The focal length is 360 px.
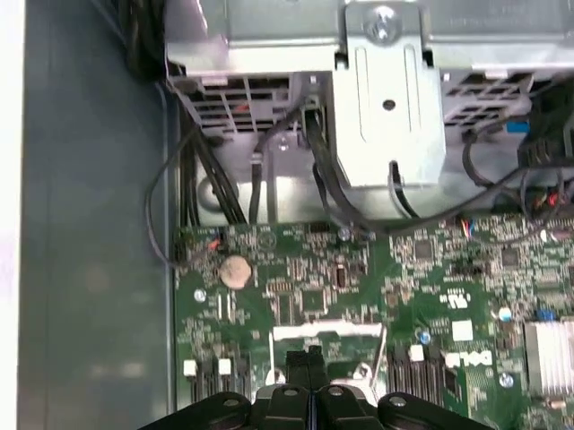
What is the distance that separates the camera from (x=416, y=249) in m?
0.23

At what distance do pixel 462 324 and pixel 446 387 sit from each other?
0.04m

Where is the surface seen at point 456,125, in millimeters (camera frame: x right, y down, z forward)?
(118, -64, 244)

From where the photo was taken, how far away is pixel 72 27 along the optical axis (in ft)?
0.42

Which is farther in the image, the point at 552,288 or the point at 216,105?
the point at 552,288

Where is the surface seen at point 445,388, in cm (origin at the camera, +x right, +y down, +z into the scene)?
(9.8, 10.4, 21.7)

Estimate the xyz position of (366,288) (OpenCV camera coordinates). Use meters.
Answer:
(0.053, 0.045, 0.230)

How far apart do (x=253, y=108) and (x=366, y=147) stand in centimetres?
7.8

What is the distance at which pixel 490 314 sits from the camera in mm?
230

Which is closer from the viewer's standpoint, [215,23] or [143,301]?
[215,23]

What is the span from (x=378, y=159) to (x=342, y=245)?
0.293 feet

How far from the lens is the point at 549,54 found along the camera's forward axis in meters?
0.16

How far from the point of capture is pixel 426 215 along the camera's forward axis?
24.7 cm

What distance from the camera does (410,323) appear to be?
0.752 ft

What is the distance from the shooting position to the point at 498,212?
0.784 ft

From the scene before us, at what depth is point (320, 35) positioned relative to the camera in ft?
0.52

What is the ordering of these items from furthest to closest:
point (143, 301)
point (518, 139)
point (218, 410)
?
point (518, 139), point (143, 301), point (218, 410)

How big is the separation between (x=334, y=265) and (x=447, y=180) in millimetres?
103

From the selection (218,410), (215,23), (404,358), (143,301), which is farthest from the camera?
(404,358)

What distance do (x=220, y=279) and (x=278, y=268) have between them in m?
0.04

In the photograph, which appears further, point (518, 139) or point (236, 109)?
point (518, 139)

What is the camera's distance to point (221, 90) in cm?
17.5

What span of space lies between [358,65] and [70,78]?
115 millimetres
